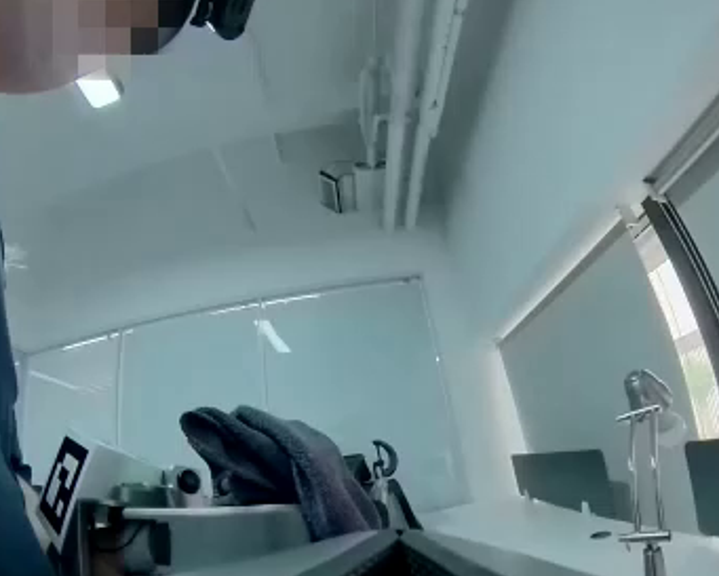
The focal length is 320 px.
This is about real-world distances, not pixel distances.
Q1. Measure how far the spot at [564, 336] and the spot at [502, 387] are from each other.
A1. 88.3 centimeters

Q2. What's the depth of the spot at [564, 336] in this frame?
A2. 131.2 centimeters

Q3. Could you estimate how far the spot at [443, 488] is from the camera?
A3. 174.0 centimeters

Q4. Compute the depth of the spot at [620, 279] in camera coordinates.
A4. 94.1 centimeters

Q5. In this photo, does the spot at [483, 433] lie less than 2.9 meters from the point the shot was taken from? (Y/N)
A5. Y

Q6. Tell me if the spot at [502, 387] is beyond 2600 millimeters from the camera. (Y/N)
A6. N

